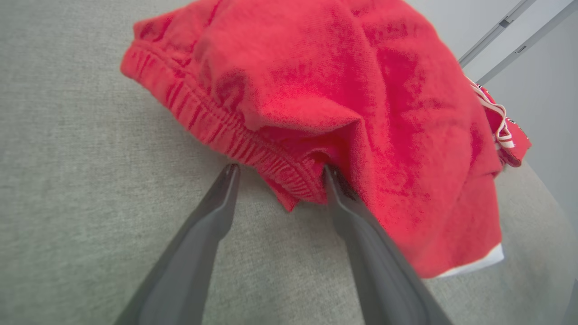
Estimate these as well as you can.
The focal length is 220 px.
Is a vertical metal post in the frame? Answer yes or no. No.
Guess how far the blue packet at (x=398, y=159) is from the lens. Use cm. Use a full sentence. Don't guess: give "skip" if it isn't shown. skip
